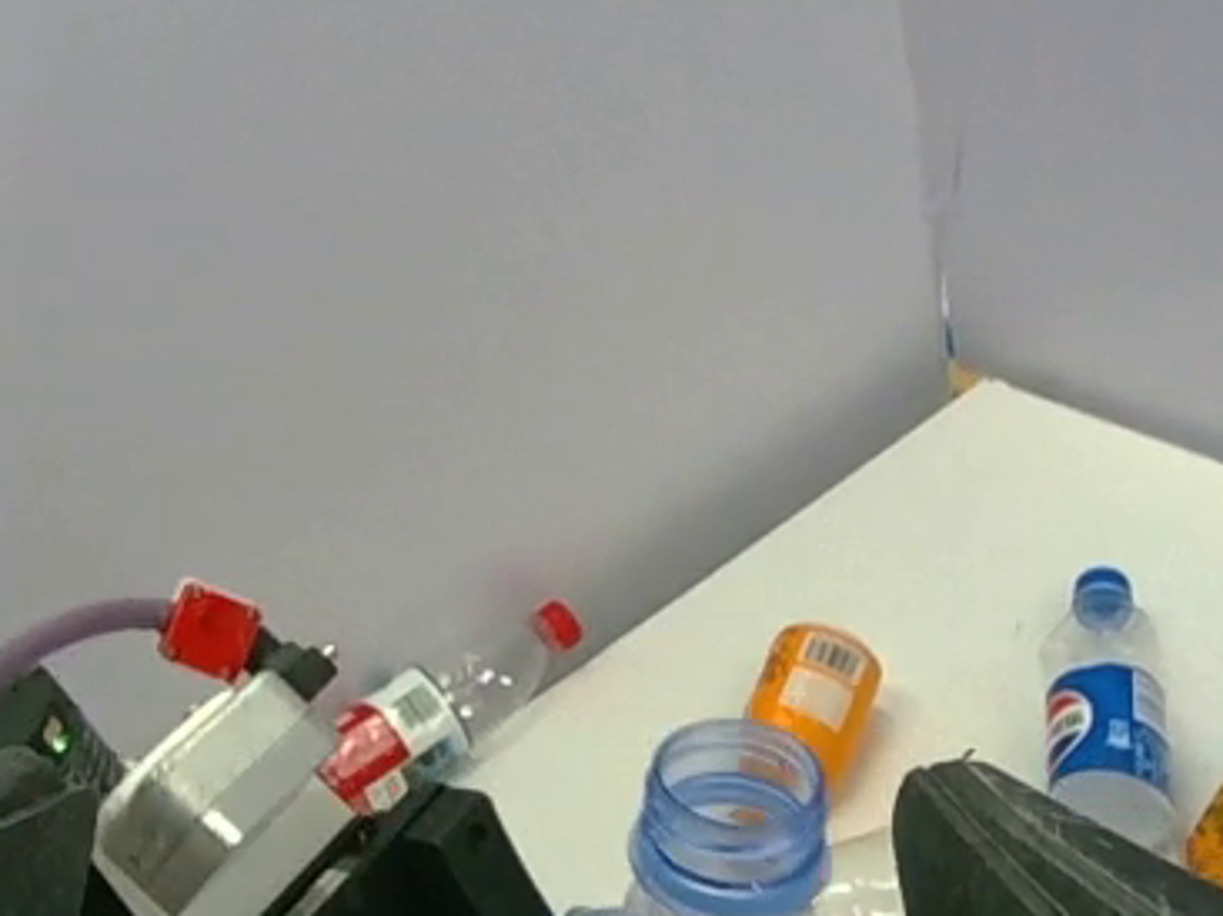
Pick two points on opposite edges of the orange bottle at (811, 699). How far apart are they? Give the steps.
Real size ≈ 6.2 cm
Endpoints: (758, 677), (866, 722)
Size in pixels = sqrt((866 - 758)^2 + (722 - 677)^2) = 117 px
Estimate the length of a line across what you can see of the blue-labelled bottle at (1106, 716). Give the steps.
Real size ≈ 5.5 cm
Endpoints: (1047, 723), (1163, 710)
Size in pixels = sqrt((1163 - 1047)^2 + (723 - 710)^2) = 117 px
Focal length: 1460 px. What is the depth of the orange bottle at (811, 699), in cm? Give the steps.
Distance = focal length * real size / size in pixels = 1460 * 6.2 / 117 = 77.4 cm
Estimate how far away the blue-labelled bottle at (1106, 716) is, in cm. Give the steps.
Distance = focal length * real size / size in pixels = 1460 * 5.5 / 117 = 68.6 cm
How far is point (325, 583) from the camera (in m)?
0.852
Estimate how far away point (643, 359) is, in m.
0.917
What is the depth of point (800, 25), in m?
0.884
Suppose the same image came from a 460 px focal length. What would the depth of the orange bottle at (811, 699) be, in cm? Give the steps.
Distance = focal length * real size / size in pixels = 460 * 6.2 / 117 = 24.4 cm
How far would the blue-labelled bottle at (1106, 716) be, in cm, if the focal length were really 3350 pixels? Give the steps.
Distance = focal length * real size / size in pixels = 3350 * 5.5 / 117 = 157.5 cm
